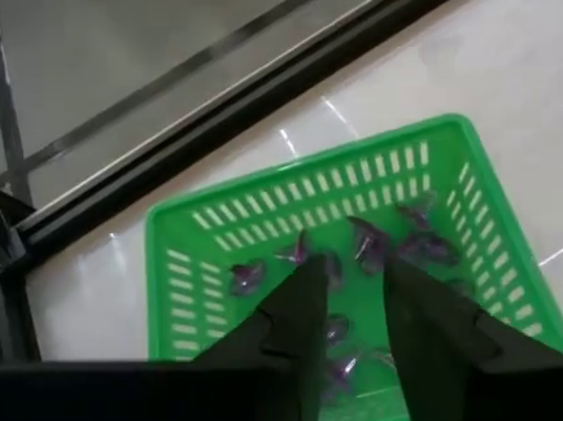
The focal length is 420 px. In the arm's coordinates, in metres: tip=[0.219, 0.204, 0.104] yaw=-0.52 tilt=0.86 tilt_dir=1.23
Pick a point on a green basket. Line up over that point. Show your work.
Green basket: at (223, 227)
Going straight down, the gripper lands at: (387, 342)
Gap right in the image ≈ -0.075 m
Gap up in the image ≈ 0.054 m
Image right, in the arm's axes = (cos(yaw), sin(yaw)) = (cos(-0.52), sin(-0.52)) = (0.868, -0.497)
Image up, in the arm's axes = (-sin(yaw), cos(yaw)) = (0.497, 0.868)
Move = gap right × image right + gap up × image up = -0.075 × (0.868, -0.497) + 0.054 × (0.497, 0.868) = (-0.038, 0.084) m
Target = tip + move = (0.219, 0.204) + (-0.038, 0.084) = (0.181, 0.288) m
Length of the move = √((-0.038)² + 0.084²) = 0.092 m
Lined up to begin with (within 0.02 m)? 0.092 ≥ 0.02, so no
